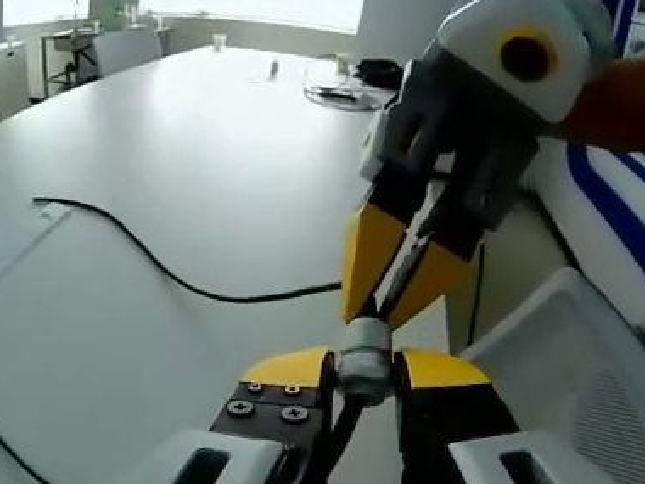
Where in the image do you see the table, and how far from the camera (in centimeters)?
(190,270), 43.1 centimeters

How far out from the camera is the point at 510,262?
1.763m

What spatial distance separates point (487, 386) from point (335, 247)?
42.6 cm

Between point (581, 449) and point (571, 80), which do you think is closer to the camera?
point (571, 80)

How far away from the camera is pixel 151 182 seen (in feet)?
1.894

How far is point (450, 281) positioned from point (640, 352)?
19.5 centimetres

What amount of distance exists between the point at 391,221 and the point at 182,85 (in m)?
1.180

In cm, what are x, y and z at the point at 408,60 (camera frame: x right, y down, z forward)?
(52.3, -112.9, 199.3)

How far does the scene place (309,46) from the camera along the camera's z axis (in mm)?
2108

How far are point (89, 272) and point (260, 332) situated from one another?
23.8 cm

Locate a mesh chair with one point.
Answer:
(611, 410)

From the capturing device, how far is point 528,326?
0.294 metres

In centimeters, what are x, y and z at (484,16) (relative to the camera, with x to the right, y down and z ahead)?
(6.8, -9.5, 12.0)

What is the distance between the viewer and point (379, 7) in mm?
1849

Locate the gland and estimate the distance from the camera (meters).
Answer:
(360,355), 0.115 meters

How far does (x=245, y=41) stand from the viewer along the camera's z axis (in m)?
2.188

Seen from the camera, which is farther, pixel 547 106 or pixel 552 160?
pixel 552 160

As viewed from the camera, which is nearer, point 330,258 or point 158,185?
point 330,258

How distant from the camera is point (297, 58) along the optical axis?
1.694 metres

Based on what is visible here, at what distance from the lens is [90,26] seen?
88.21 inches
